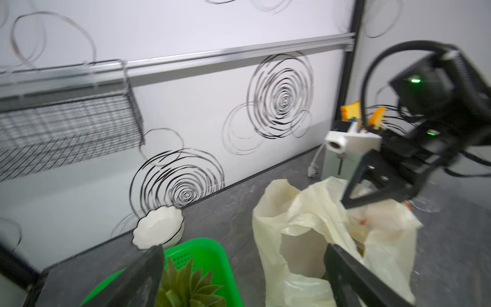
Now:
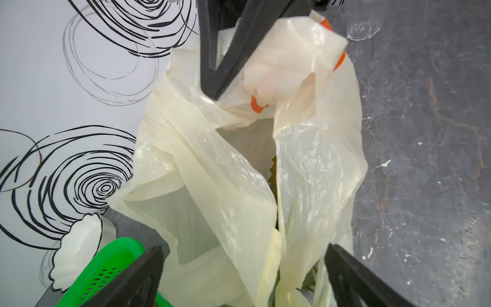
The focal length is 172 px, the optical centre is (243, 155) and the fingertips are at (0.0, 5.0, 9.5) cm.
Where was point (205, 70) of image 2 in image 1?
[346, 195]
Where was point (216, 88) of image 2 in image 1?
[350, 207]
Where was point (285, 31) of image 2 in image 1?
[394, 206]
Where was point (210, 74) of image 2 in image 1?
[348, 198]
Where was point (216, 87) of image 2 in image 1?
[351, 206]
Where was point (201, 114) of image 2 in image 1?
[337, 211]
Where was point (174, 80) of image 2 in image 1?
[328, 189]
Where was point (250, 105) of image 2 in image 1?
[361, 220]
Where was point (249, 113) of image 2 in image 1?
[355, 222]
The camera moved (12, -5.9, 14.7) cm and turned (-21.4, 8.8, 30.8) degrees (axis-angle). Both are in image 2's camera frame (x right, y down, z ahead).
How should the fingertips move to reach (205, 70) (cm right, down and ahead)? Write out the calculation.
Same point in image 1: (346, 195)
Lens distortion: small
Corrected for the turn = (346, 195) rotated by (21.4, -8.8, -30.8) degrees = (306, 83)
Shift in x = 306 - 205 = 101 px
Pixels from centre = 306 - 243 = 63 px
Depth = (focal length * move right - pixels from centre * move ahead) / shift = (172 * 12 - 63 * 14.7) / 101 = (2064 - 926.1) / 101 = 1137.9 / 101 = 11.3 cm
Right of the camera: about -2.5 cm
Down from the camera: about -5.2 cm
Offset = (right, down, depth) - fingertips = (-2.5, -5.2, 11.3) - (0.0, 5.0, 9.5) = (-2.5, -10.2, 1.8) cm
Between the fingers? no
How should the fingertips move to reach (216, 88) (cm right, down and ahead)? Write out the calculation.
Same point in image 1: (350, 207)
Lens distortion: small
Corrected for the turn = (350, 207) rotated by (21.4, -8.8, -30.8) degrees = (313, 92)
Shift in x = 313 - 216 = 97 px
Pixels from centre = 313 - 243 = 70 px
Depth = (focal length * move right - pixels from centre * move ahead) / shift = (172 * 12 - 70 * 14.7) / 97 = (2064 - 1029) / 97 = 1035 / 97 = 10.7 cm
Right of the camera: about -1.7 cm
Down from the camera: about -3.9 cm
Offset = (right, down, depth) - fingertips = (-1.7, -3.9, 10.7) - (0.0, 5.0, 9.5) = (-1.7, -8.9, 1.2) cm
Between the fingers? no
